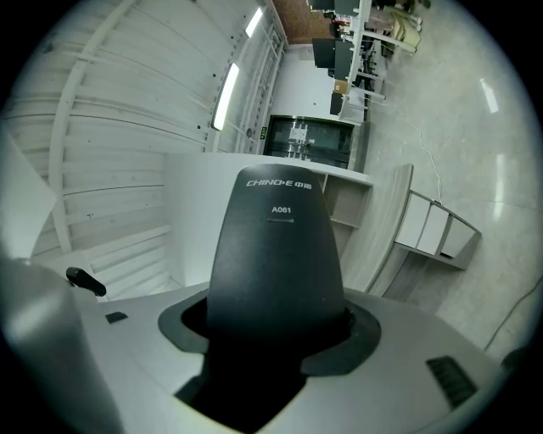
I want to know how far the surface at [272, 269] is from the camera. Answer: 68mm
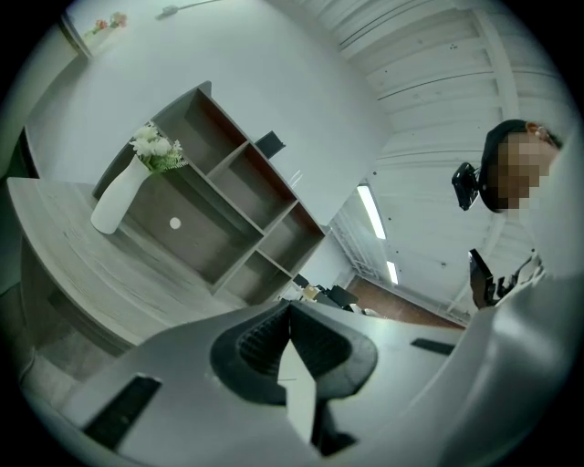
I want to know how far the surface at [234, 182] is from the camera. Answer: 567mm
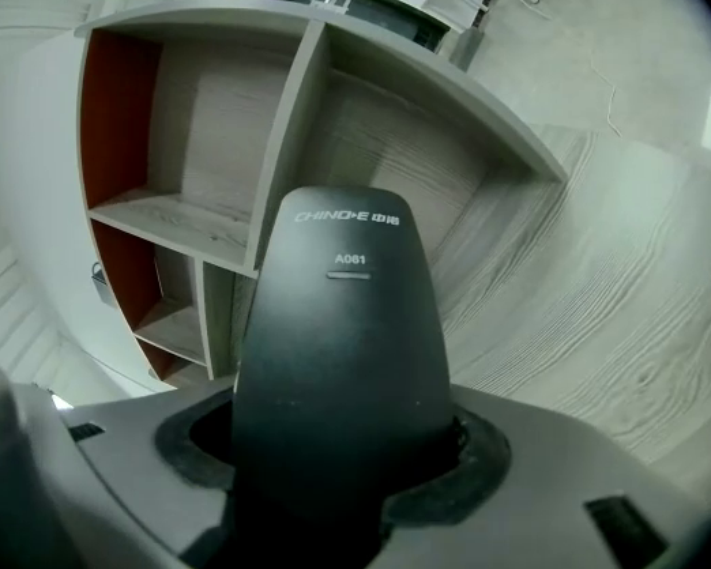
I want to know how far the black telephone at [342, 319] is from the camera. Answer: 90mm
